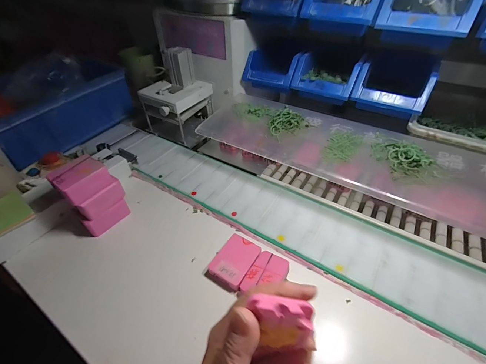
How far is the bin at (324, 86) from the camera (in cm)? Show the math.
Edge pixels: (298, 62), (354, 83)
Real size ≈ 13.0 cm
Apparent size = √((354 - 298)² + (83 - 62)²) = 60 px
Focal length ≈ 240 px
Depth = focal length × real size / apparent size = 240 × 13.0 / 60 = 52.0 cm
